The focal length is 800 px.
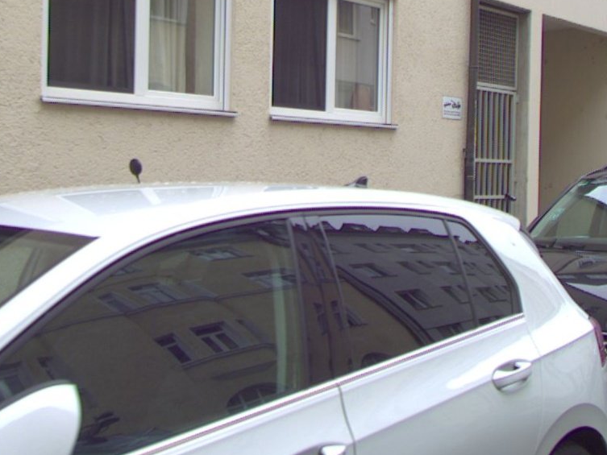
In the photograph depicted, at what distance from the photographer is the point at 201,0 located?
7.06 m

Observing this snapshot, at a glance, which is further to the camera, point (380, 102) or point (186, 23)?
point (380, 102)

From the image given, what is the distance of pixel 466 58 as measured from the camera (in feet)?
30.5

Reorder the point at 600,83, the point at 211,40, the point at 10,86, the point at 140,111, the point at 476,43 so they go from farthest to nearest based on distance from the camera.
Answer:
the point at 600,83
the point at 476,43
the point at 211,40
the point at 140,111
the point at 10,86

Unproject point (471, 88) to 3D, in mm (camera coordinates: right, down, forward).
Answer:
(1906, -1557, 9364)

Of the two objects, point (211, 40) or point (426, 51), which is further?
point (426, 51)

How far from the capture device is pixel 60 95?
564 centimetres

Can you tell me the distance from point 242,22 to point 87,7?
1.39 m

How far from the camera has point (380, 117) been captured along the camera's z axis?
844cm

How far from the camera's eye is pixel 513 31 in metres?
10.6

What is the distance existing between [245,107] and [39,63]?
200 centimetres

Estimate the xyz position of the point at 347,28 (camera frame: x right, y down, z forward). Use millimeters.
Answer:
(467, -2067, 8579)

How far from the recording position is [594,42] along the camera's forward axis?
44.1 ft

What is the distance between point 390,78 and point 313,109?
3.94 feet

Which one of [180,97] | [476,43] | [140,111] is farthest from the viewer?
[476,43]

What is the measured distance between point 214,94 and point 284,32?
45.1 inches

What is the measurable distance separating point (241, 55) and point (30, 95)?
6.75ft

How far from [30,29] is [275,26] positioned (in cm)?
264

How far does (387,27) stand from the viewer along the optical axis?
8.40 meters

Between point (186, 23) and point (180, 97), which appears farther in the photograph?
point (186, 23)

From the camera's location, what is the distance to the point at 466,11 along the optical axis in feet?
30.5

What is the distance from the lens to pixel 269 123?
7.12 m

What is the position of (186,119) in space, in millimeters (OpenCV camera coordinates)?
(-965, -854, 6452)
